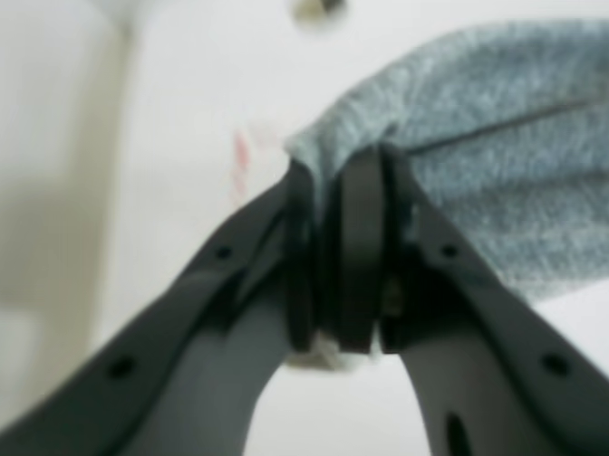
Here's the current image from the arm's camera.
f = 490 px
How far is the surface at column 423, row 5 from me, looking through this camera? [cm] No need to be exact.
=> 46 cm, roughly.
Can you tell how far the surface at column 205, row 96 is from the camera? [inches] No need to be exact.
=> Approximately 21 in.
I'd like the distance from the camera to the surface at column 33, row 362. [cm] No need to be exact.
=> It's about 56 cm away.
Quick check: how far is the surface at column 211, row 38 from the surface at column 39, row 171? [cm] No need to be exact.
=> It comes to 24 cm.
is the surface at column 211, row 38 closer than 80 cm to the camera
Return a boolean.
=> true
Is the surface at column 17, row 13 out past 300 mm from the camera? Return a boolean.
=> true
